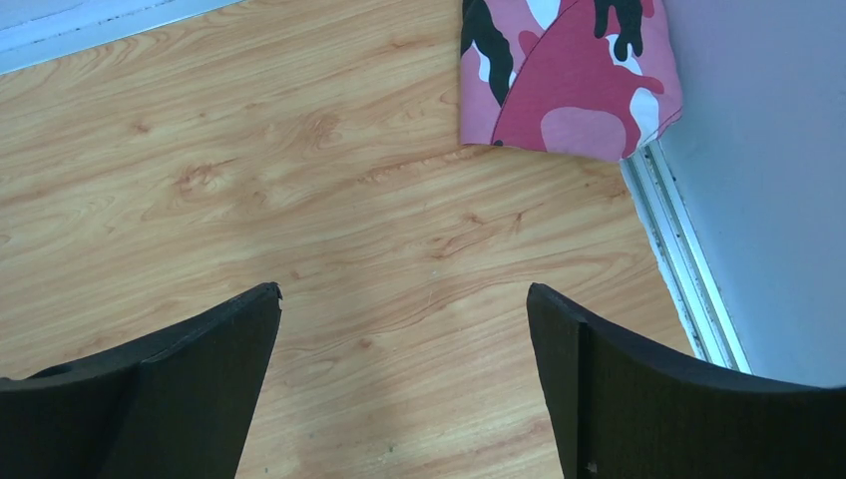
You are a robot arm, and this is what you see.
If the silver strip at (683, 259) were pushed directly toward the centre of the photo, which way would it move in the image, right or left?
Left.

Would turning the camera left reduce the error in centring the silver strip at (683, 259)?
No.

